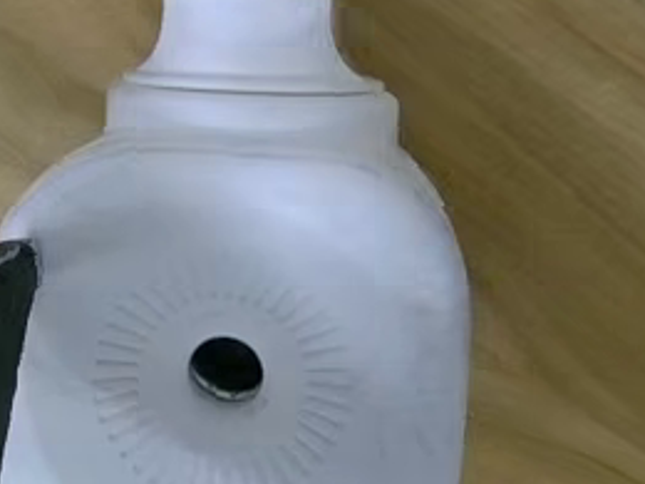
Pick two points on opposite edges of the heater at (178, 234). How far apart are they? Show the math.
Physical size ≈ 4.7 cm
Endpoints: (3, 234), (452, 234)
Size in the image = 452 − 3 = 449 px
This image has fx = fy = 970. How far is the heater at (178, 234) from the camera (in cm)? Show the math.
Depth = focal length × physical size ÷ size in the image = 970 × 4.7 ÷ 449 = 10.2 cm
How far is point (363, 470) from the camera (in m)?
0.103
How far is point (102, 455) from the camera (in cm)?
10.4
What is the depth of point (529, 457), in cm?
15.4
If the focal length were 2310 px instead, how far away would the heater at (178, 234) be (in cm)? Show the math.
Depth = focal length × physical size ÷ size in the image = 2310 × 4.7 ÷ 449 = 24.2 cm
